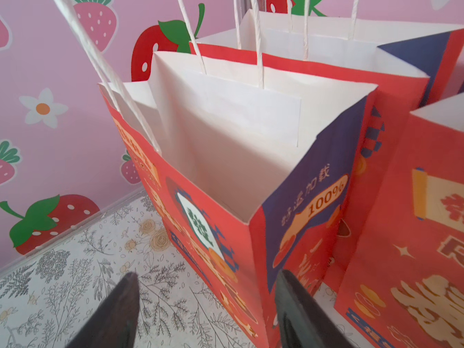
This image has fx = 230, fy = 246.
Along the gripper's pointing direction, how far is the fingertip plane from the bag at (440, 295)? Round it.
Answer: 3 centimetres.
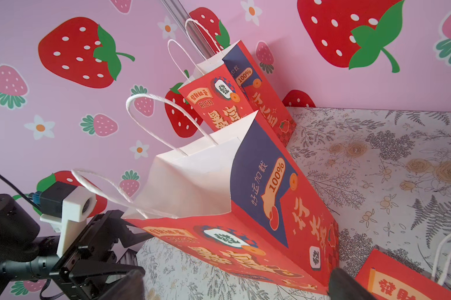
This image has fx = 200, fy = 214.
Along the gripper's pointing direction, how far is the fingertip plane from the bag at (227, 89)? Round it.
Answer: 41 centimetres.
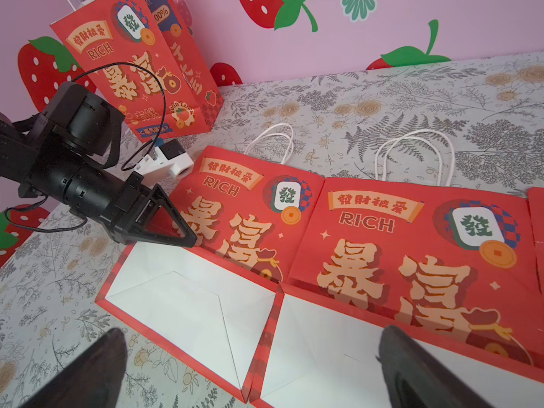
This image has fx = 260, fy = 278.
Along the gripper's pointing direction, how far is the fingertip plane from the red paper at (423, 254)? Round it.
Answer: 15 centimetres.
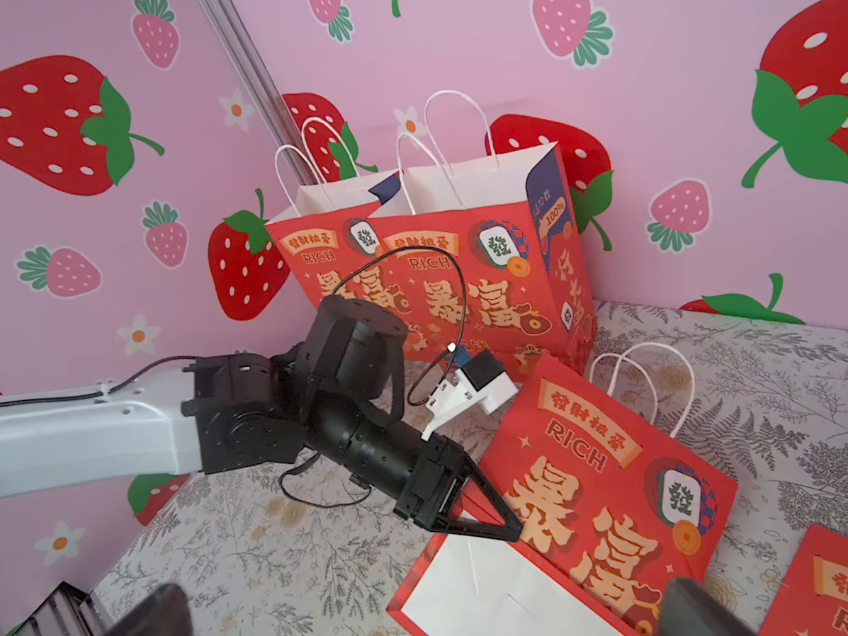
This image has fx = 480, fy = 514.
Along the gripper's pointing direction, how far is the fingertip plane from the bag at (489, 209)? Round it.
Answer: 43 centimetres.
